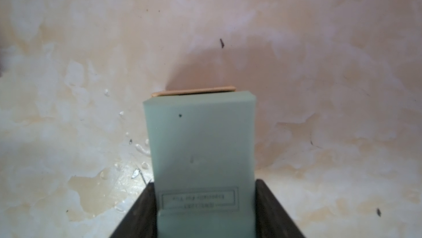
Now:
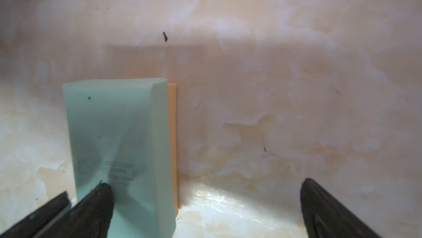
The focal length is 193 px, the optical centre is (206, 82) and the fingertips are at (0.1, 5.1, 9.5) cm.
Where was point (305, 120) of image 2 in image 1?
[344, 117]
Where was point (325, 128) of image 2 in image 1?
[358, 123]
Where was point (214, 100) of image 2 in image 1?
[268, 102]
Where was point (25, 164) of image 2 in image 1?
[51, 174]
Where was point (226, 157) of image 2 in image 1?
[278, 152]
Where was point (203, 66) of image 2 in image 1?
[259, 72]
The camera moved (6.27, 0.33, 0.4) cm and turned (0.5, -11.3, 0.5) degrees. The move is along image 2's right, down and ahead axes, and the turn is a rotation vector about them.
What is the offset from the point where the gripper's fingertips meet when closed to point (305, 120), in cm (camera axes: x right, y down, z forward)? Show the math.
Same point in image 1: (344, 117)
Lens distortion: small
Without the rotation = (344, 117) rotated by (-0.5, 11.3, -0.5) degrees = (413, 124)
Parallax in x = 413 − 305 = 108 px
Pixels from centre = 413 − 206 = 207 px
Depth = (focal length × move right − pixels from centre × move ahead) / parallax = (193 × 6.27 − 207 × 0.4) / 108 = (1210.11 − 82.8) / 108 = 1127.31 / 108 = 10.4 cm
Right of the camera ≈ 5.3 cm
Down from the camera ≈ 1.9 cm
From the fingertips = (right, down, depth) − fingertips = (5.3, 1.9, 10.4) − (0.1, 5.1, 9.5) = (5.2, -3.2, 0.9) cm
Between the fingers? no
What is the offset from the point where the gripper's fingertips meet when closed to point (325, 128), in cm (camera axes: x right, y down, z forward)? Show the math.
Same point in image 1: (358, 123)
Lens distortion: small
Without the rotation = (358, 123) rotated by (-0.5, 11.3, -0.5) degrees = (433, 132)
Parallax in x = 433 − 325 = 108 px
Pixels from centre = 433 − 206 = 227 px
Depth = (focal length × move right − pixels from centre × move ahead) / parallax = (193 × 6.27 − 227 × 0.4) / 108 = (1210.11 − 90.8) / 108 = 1119.31 / 108 = 10.4 cm
Right of the camera ≈ 6.4 cm
Down from the camera ≈ 2.3 cm
From the fingertips = (right, down, depth) − fingertips = (6.4, 2.3, 10.4) − (0.1, 5.1, 9.5) = (6.3, -2.8, 0.9) cm
Between the fingers? no
